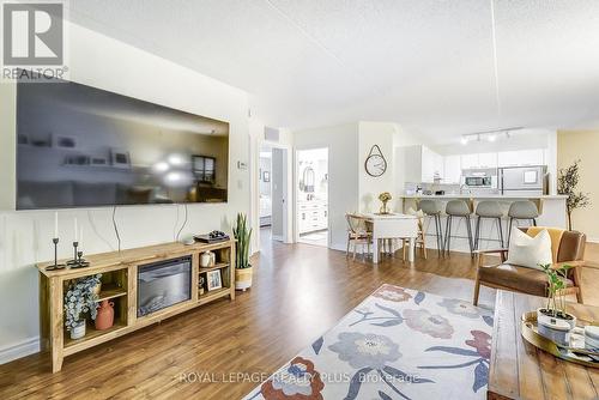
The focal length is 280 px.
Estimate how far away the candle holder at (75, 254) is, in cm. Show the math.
Edge pixels: (76, 240), (70, 265)
Physical size ≈ 17.4 cm
Size in pixels = sqrt((76 - 70)^2 + (265 - 240)^2) = 26 px
Depth = focal length * physical size / size in pixels = 280 * 17.4 / 26 = 187.4 cm
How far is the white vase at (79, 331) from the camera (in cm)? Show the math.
Edge pixels: (78, 322), (78, 339)
Physical size ≈ 11.2 cm
Size in pixels = 339 - 322 = 17 px
Depth = focal length * physical size / size in pixels = 280 * 11.2 / 17 = 184.5 cm
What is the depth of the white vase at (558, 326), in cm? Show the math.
Edge pixels: (536, 325), (575, 325)
Physical size ≈ 19.5 cm
Size in pixels = 575 - 536 = 39 px
Depth = focal length * physical size / size in pixels = 280 * 19.5 / 39 = 140.0 cm
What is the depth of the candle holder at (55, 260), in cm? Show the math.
Edge pixels: (58, 237), (50, 270)
Physical size ≈ 22.3 cm
Size in pixels = sqrt((58 - 50)^2 + (270 - 237)^2) = 34 px
Depth = focal length * physical size / size in pixels = 280 * 22.3 / 34 = 183.6 cm
